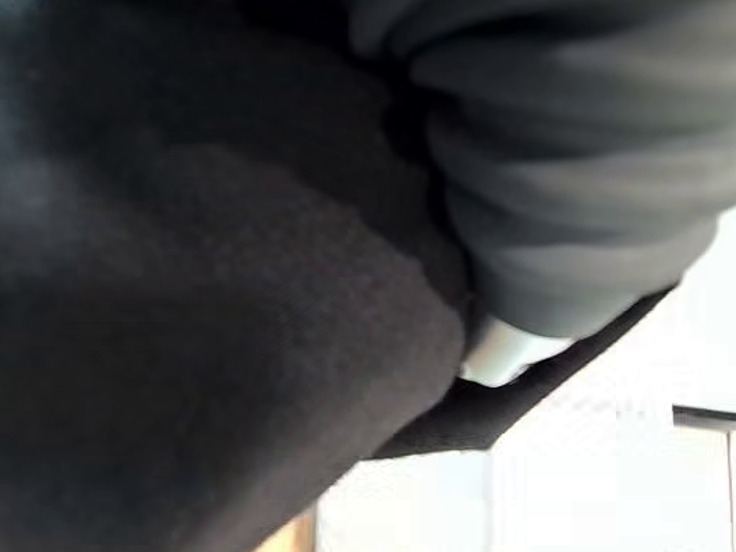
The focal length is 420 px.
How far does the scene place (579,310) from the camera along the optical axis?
71mm

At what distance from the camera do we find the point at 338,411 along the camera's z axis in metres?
0.071

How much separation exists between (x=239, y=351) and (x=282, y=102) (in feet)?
0.132

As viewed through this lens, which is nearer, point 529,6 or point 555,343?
point 529,6

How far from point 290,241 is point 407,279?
0.021 metres

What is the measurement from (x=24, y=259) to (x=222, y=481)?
4.5 cm

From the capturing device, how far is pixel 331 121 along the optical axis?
68mm

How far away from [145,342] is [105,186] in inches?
0.98

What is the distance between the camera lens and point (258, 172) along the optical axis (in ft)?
0.222

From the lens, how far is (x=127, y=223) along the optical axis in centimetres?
6.4

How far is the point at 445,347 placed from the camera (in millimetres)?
80

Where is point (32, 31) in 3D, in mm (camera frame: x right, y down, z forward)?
(-53, -39, 65)

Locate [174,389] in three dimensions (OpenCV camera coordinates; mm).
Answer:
(-30, 17, 64)

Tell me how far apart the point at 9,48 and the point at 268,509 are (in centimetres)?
8.6

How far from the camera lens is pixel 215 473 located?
2.54 inches

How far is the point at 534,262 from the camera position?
65 mm

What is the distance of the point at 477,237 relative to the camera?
6.9 cm

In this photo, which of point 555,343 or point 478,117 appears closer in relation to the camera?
point 478,117

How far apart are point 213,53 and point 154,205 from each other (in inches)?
1.03

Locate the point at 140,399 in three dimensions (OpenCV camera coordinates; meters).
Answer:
(-0.034, 0.018, 0.063)
